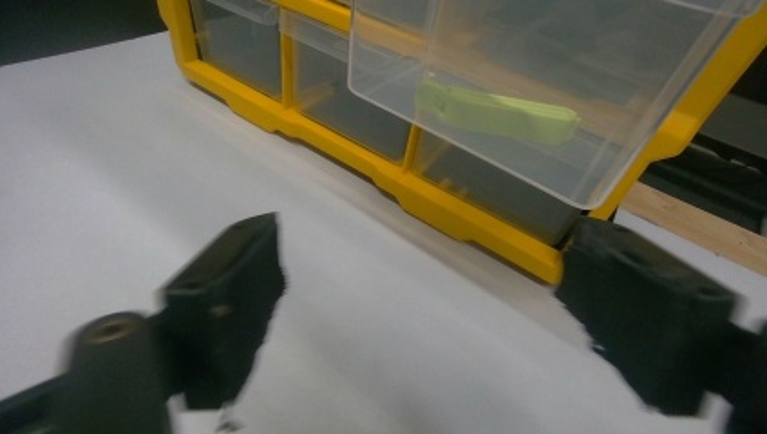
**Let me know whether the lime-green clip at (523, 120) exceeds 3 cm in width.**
No.

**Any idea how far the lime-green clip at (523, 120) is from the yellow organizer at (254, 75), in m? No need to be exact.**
The distance is about 0.27 m.

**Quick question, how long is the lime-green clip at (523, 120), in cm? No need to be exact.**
Around 6 cm long.

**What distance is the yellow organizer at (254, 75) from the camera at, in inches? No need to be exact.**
13 in, roughly.

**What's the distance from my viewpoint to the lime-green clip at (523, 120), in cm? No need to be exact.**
Approximately 14 cm.

